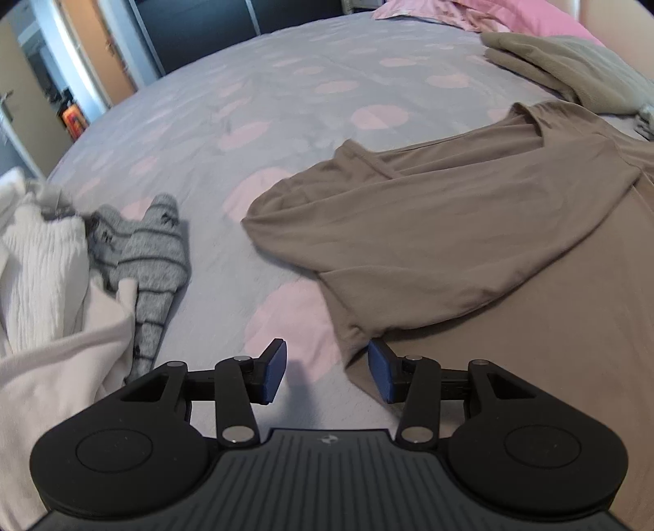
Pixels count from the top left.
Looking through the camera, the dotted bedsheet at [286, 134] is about 34.3 centimetres away.
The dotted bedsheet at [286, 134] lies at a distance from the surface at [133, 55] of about 200.8 centimetres.
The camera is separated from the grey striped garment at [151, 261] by 21.3 centimetres.
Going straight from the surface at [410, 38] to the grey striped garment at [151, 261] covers 81.1 centimetres.
